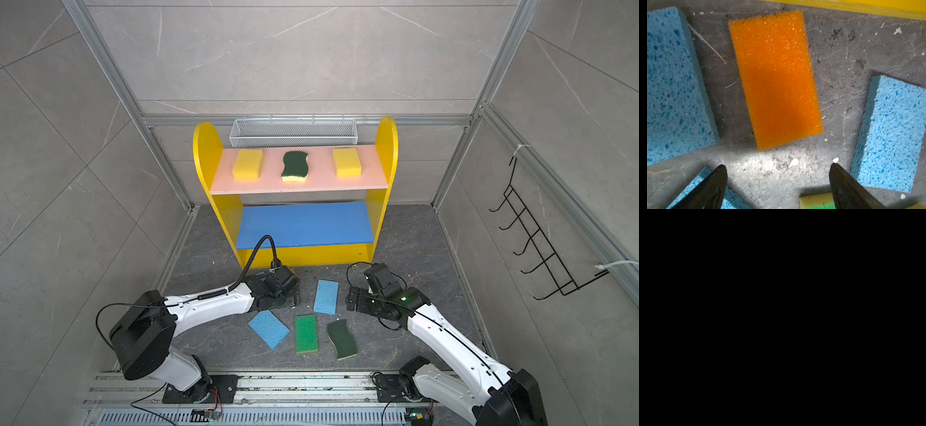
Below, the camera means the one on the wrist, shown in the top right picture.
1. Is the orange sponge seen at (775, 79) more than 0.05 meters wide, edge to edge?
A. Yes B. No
A
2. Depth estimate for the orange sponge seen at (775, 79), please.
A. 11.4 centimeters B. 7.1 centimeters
A
